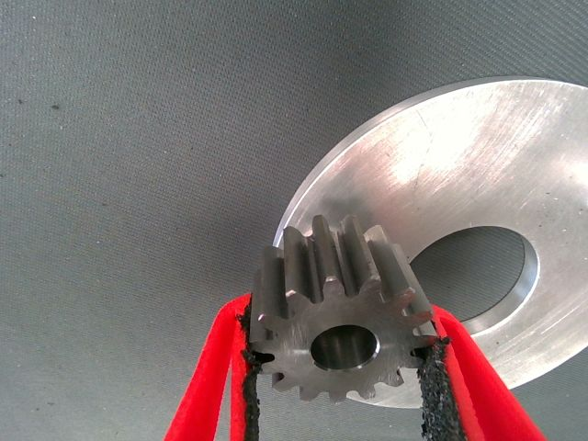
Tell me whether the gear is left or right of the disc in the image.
Left
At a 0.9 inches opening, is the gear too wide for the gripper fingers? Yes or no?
Yes
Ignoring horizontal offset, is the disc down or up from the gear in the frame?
Up
